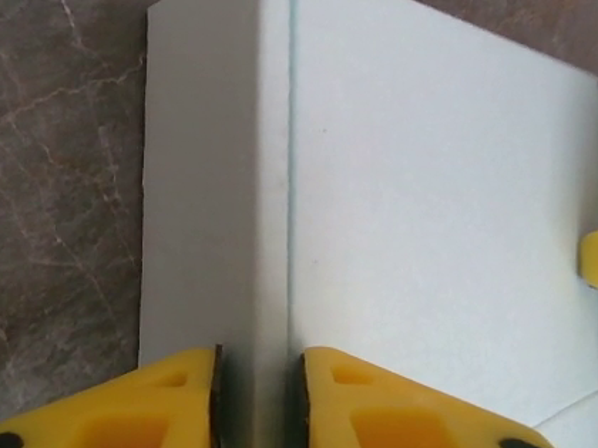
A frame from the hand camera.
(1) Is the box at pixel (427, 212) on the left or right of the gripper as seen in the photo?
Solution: Right.
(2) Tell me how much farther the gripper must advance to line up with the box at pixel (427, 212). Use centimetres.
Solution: 3.4 centimetres.
